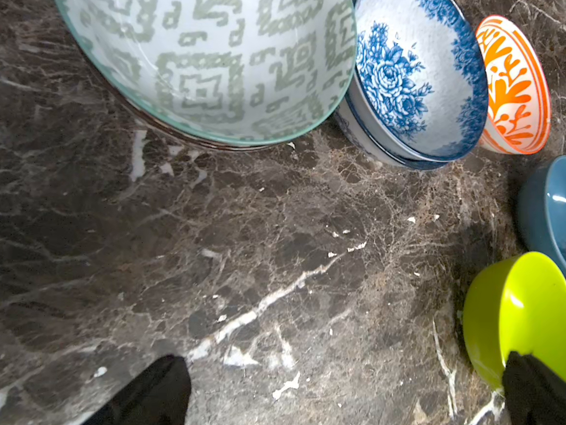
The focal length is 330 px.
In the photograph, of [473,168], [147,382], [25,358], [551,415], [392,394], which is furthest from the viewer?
[473,168]

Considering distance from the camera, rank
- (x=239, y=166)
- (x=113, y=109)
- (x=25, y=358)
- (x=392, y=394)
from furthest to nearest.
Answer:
(x=392, y=394) → (x=239, y=166) → (x=113, y=109) → (x=25, y=358)

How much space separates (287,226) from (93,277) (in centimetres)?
9.9

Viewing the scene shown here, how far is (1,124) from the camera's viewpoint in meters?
0.168

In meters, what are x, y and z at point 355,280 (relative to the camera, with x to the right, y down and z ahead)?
(0.051, 0.044, 0.227)

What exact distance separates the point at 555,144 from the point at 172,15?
0.443m

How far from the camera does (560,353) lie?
244mm

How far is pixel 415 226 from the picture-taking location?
0.831ft

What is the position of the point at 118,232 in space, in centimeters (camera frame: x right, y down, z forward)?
(-7.7, 0.8, 18.0)

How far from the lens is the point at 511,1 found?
356mm

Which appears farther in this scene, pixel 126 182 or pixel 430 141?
pixel 430 141

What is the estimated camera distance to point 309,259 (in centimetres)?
21.6

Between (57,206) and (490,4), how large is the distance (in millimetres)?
444

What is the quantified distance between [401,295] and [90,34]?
0.744ft

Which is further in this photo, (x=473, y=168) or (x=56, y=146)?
(x=473, y=168)

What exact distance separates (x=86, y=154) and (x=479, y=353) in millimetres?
272

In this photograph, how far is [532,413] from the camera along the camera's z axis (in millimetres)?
77

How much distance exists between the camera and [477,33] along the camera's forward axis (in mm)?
239

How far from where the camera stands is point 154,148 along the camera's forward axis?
190mm

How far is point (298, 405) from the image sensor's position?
204mm

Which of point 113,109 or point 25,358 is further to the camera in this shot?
point 113,109

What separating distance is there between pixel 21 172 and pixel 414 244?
0.236m

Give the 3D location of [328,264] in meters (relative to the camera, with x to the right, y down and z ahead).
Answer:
(0.032, 0.032, 0.221)
